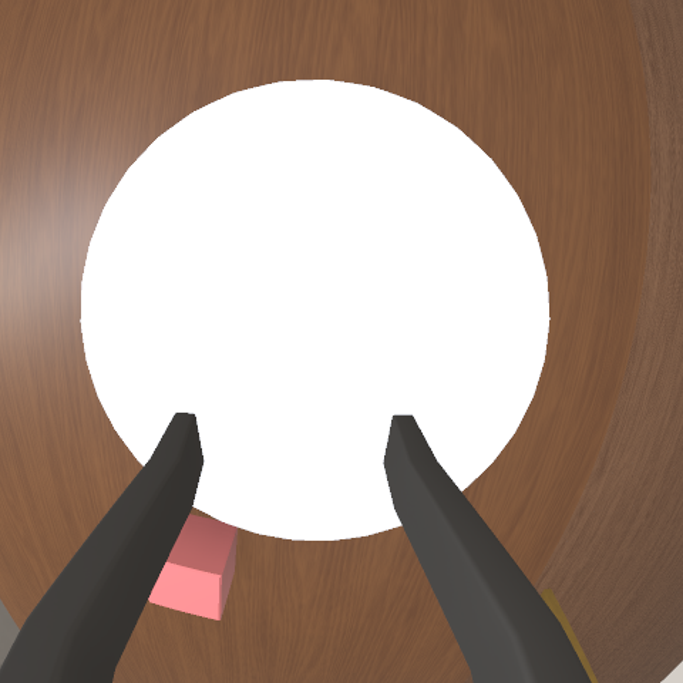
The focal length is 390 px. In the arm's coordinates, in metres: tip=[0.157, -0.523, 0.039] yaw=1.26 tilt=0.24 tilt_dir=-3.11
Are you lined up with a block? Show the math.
Block: at (198, 568)
Going straight down, the gripper lands at: (308, 358)
Offset right in the picture ≈ -0.058 m
Offset up in the picture ≈ -0.115 m
Picture right, in the arm's axes = (cos(yaw), sin(yaw)) = (cos(1.26), sin(1.26)) = (0.306, 0.952)
Picture up, in the arm's axes = (-sin(yaw), cos(yaw)) = (-0.952, 0.306)
Move = offset right * picture right + offset up * picture up = -0.058 * (0.306, 0.952) + (-0.115) * (-0.952, 0.306) = (0.092, -0.090) m
Target = tip + move = (0.157, -0.523) + (0.092, -0.090) = (0.249, -0.613) m
Length of the move = sqrt(0.092^2 + (-0.090)^2) = 0.129 m
Lined up (within 0.02 m)? 0.129 >= 0.02, so no
